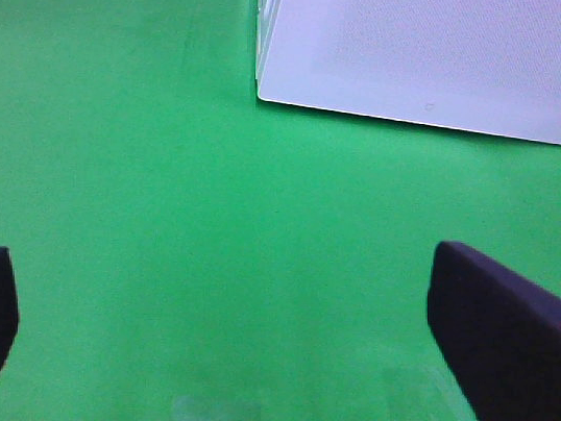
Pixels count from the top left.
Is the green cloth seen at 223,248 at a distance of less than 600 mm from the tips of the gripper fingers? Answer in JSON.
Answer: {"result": true}
